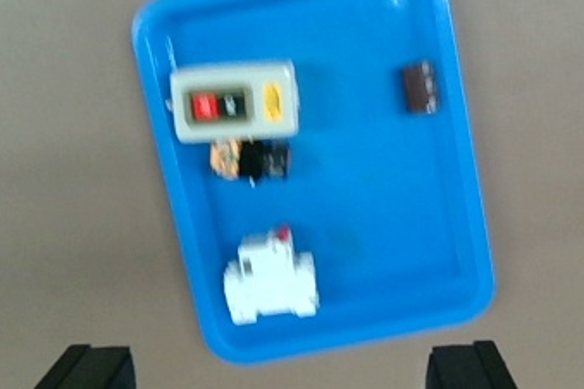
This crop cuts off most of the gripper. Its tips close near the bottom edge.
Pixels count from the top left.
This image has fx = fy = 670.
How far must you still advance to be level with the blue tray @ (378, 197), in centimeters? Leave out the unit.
43.6
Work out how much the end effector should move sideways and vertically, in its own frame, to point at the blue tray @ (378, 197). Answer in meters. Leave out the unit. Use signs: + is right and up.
+0.058, -0.038
